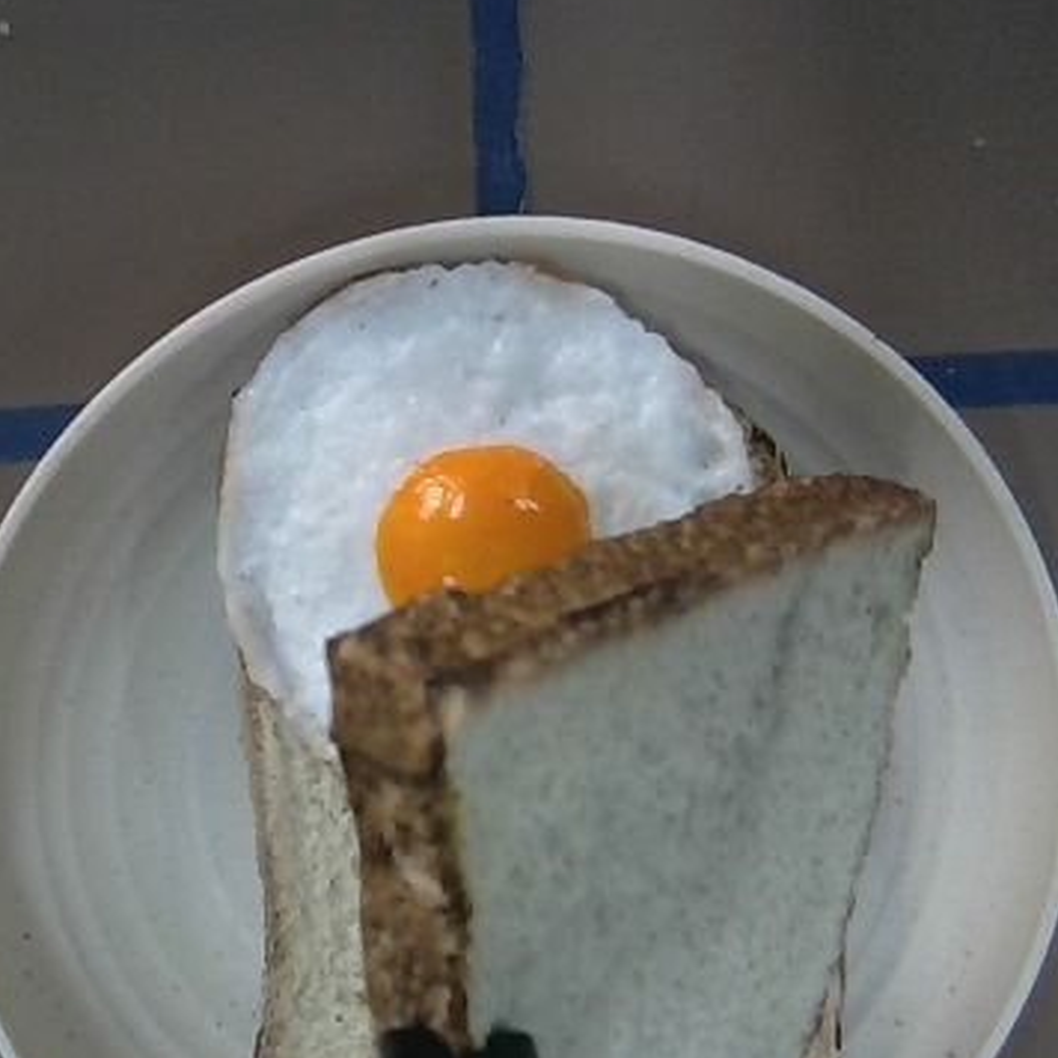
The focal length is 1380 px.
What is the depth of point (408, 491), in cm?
22.5
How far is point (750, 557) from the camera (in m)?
0.16
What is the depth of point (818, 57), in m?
0.25
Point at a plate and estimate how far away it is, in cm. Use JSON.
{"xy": [93, 827], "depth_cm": 25.3}
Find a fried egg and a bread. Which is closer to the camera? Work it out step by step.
Fried egg: at (456, 423), depth ≈ 22.6 cm
Bread: at (616, 759), depth ≈ 15.1 cm
Depths: 15.1 < 22.6
Closer to the camera: bread
